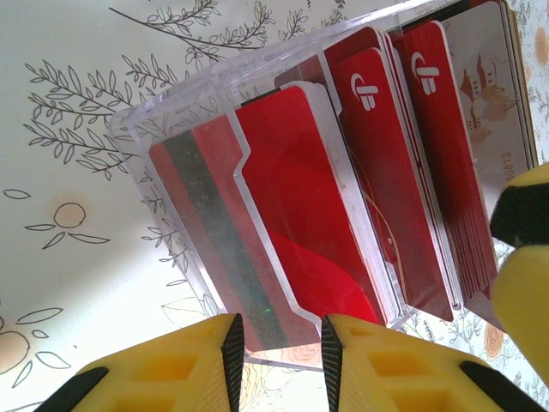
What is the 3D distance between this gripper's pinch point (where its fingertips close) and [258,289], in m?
0.02

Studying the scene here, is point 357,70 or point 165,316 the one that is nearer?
point 357,70

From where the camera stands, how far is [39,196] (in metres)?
0.10

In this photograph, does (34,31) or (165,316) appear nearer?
(34,31)

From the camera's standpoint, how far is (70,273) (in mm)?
104

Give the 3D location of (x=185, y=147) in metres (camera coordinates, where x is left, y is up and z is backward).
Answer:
(0.028, 0.018, -0.102)

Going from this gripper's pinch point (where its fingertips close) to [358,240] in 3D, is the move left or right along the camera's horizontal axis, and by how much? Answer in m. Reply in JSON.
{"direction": "right", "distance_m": 0.022}

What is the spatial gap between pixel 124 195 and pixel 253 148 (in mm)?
51

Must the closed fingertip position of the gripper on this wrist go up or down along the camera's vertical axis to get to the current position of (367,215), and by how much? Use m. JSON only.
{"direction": "up", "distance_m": 0.032}

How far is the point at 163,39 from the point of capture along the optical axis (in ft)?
0.40

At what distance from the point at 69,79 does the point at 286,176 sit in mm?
75

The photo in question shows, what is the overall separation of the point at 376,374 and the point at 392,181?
52 mm

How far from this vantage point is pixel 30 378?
9.8 cm

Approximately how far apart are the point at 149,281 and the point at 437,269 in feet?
0.31

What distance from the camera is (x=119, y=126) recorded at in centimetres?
11.2

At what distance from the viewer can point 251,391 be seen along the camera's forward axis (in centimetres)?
14.4

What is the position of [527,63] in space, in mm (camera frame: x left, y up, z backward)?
(-251, 143, -333)

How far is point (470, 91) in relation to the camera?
11.6 cm

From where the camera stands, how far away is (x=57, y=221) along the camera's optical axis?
0.335 feet

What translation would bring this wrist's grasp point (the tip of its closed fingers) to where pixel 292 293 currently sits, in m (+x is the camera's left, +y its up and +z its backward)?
(-0.003, 0.006, -0.015)

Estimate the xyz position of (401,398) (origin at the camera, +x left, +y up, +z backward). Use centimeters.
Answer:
(-2.1, -3.2, -5.6)

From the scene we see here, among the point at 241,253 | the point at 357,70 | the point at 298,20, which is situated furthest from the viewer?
the point at 298,20

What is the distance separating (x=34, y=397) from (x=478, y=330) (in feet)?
0.97

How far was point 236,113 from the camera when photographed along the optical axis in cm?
9.4

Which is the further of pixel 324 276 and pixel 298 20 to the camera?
pixel 298 20

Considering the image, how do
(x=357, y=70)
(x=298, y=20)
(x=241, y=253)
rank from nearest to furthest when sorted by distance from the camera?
(x=357, y=70) → (x=241, y=253) → (x=298, y=20)

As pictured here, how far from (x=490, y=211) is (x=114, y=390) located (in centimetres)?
13.3
